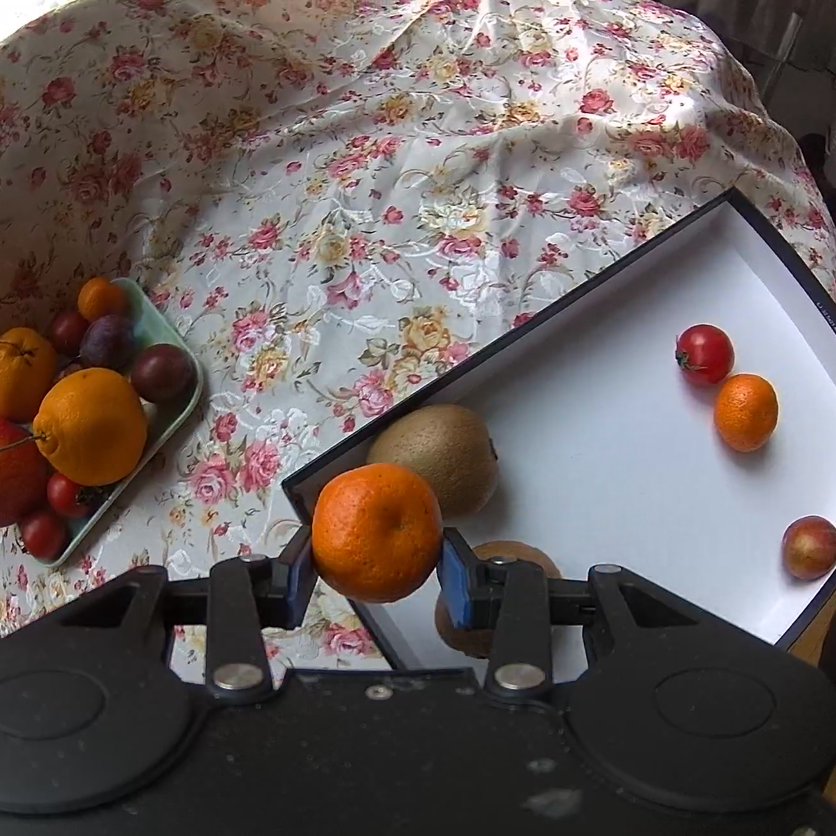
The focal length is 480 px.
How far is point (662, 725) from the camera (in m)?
0.042
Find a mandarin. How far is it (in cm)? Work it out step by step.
Location: (377, 534)
Edges: (311, 533), (442, 533)
Apparent span = 442 − 311 = 131 px
Real span ≈ 3.4 cm
Distance from the camera = focal length × real span ÷ apparent span = 480 × 3.4 ÷ 131 = 12.5 cm
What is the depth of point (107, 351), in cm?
27.2
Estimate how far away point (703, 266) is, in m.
0.247
